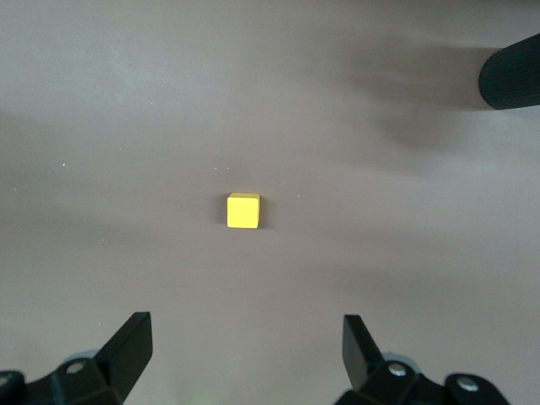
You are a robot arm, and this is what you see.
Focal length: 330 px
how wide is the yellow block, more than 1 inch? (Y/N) Y.
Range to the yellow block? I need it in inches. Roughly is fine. 21
